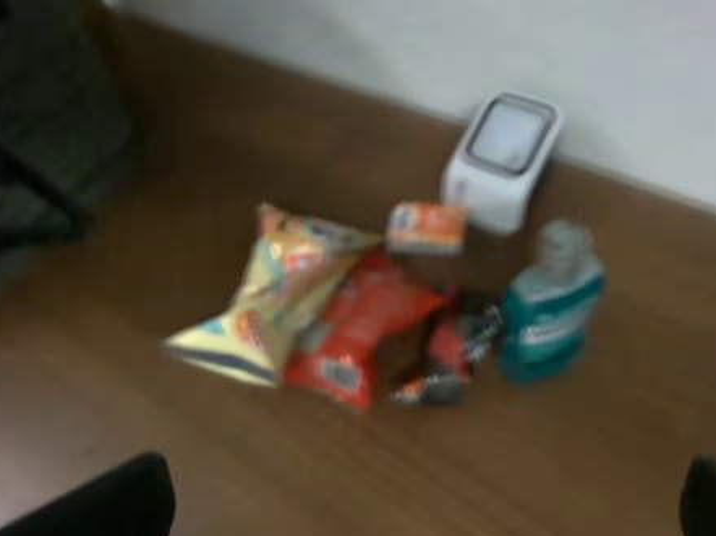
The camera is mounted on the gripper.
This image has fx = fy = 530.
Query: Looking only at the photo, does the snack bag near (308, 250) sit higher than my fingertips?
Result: Yes
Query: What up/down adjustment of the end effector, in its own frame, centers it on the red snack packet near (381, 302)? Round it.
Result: Down 14 centimeters
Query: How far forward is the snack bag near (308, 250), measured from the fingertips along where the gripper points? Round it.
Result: ~41 centimeters
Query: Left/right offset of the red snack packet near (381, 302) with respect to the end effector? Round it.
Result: Left 4 centimeters
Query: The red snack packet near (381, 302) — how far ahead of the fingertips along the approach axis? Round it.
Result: ~36 centimeters
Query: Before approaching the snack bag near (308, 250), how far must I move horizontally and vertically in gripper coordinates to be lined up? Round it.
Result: Left 12 centimeters and down 11 centimeters
